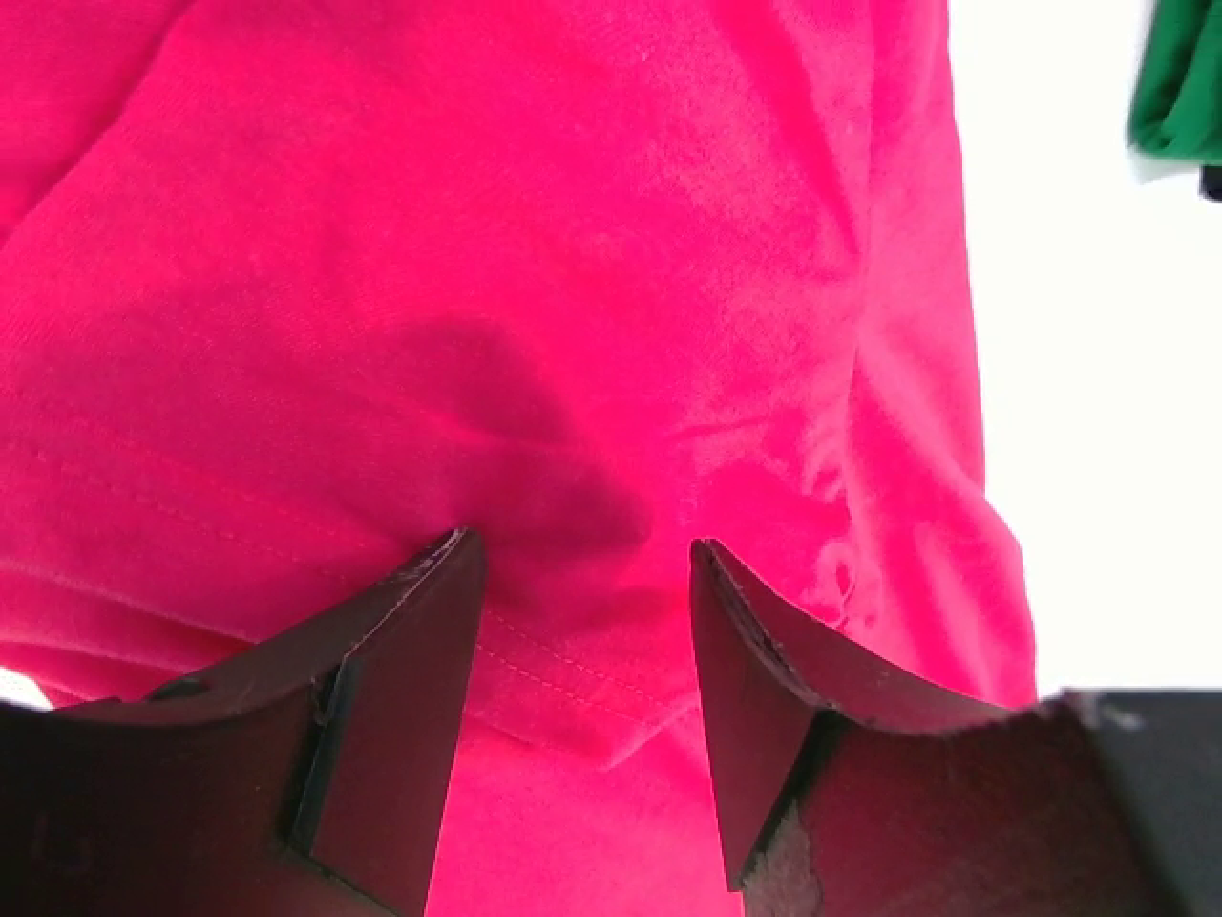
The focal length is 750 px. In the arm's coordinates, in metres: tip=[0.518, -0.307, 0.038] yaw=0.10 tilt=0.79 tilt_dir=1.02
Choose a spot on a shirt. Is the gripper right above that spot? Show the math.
Shirt: pixel (480, 287)
Spot straight below the gripper: (569, 544)
Gap right in the picture ≈ -0.017 m
Gap up in the picture ≈ 0.052 m
Picture right, in the arm's axes = (cos(yaw), sin(yaw)) = (cos(0.10), sin(0.10)) = (0.995, 0.100)
Picture up, in the arm's axes = (-sin(yaw), cos(yaw)) = (-0.100, 0.995)
Move = gap right * picture right + gap up * picture up = -0.017 * (0.995, 0.100) + 0.052 * (-0.100, 0.995) = (-0.022, 0.050) m
Target = tip + move = (0.518, -0.307) + (-0.022, 0.050) = (0.496, -0.257) m
Distance to move = sqrt((-0.022)^2 + 0.050^2) = 0.055 m
Lined up (within 0.02 m)? 0.055 >= 0.02, so no
